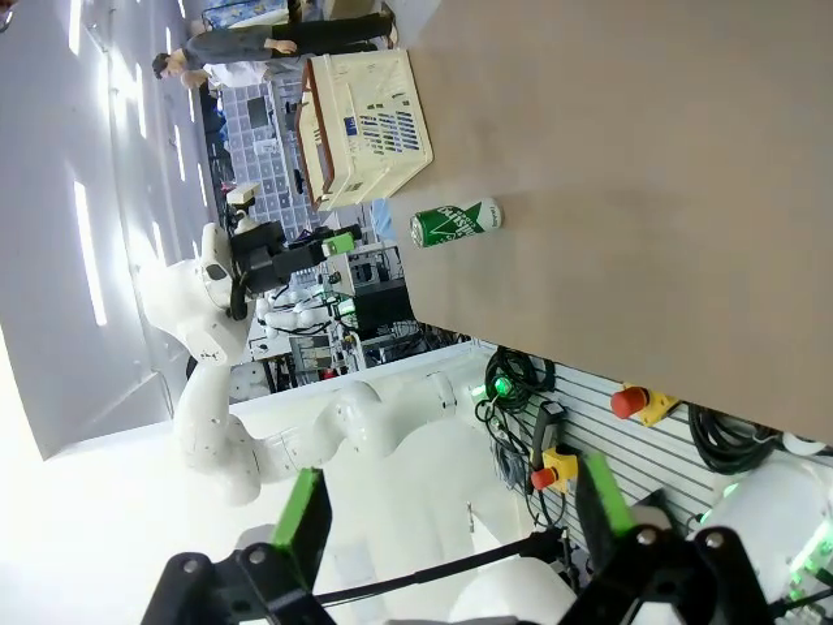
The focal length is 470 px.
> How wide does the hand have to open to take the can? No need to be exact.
Somewhere near 4 centimetres.
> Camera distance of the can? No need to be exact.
It's 64 centimetres away.
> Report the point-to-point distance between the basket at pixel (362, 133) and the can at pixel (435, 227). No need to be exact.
roughly 29 centimetres
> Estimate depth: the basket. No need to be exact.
Somewhere near 81 centimetres.
